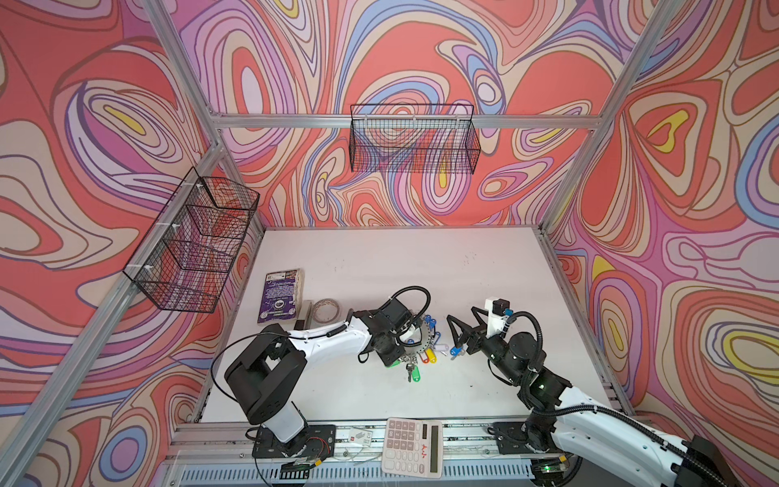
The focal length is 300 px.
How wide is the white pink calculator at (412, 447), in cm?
15.0
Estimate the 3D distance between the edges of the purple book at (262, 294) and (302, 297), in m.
0.140
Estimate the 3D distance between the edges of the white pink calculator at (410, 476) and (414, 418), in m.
0.120
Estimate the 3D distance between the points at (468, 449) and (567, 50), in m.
1.081
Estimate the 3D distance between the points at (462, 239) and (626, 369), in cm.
66.1
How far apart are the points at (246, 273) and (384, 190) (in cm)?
61.3
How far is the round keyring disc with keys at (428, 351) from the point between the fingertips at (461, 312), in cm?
19.5
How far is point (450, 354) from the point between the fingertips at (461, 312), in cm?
18.9
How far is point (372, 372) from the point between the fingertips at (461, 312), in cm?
31.5
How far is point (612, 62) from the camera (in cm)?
83.0
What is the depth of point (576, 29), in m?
0.775
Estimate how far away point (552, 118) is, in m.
0.956
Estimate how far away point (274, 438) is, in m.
0.602
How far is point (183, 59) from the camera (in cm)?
77.8
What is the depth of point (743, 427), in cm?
56.9
